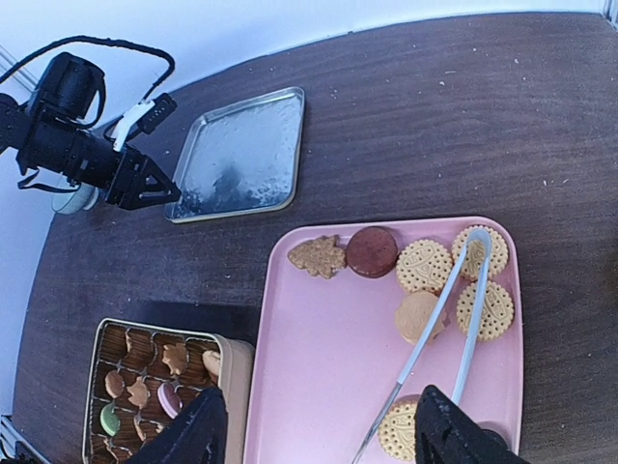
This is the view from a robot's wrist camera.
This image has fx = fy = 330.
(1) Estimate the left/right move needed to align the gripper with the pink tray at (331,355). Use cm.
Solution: right by 1.3
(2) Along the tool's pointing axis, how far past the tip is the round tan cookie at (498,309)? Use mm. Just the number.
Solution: 113
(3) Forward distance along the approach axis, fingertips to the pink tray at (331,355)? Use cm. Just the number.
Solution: 13.4
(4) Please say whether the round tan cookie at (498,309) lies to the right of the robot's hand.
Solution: yes
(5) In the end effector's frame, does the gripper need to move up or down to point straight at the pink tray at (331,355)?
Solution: down
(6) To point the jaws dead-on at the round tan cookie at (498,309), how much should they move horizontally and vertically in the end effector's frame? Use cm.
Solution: right by 13.9, down by 5.6
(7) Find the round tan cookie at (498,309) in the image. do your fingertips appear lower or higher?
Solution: lower
